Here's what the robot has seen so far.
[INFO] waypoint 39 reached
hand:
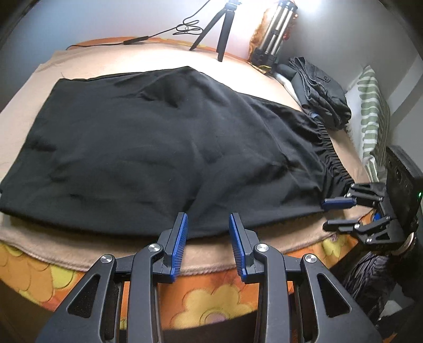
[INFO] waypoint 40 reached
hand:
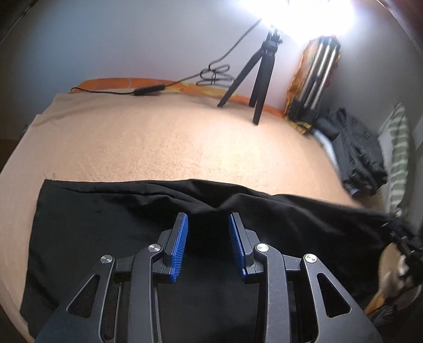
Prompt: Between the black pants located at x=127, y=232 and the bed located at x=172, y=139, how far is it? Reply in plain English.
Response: approx 15 centimeters

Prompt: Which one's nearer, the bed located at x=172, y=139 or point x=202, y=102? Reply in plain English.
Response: It looks like the bed located at x=172, y=139 is nearer.

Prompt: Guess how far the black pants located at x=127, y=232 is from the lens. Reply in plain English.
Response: 13 centimeters or so.

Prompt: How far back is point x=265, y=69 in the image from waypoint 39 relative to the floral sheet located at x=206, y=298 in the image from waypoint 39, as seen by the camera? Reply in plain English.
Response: Around 32 centimeters, I think.

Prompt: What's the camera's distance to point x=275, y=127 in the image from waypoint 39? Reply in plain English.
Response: Roughly 24 centimeters.

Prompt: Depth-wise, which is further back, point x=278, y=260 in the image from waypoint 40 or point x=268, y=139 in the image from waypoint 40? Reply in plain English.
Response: I'd go with point x=268, y=139 in the image from waypoint 40.

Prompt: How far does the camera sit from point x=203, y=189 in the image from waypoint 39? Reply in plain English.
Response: The depth is 15 centimeters.

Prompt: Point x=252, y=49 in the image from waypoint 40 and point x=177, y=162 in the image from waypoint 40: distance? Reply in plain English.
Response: I get 35 centimeters.

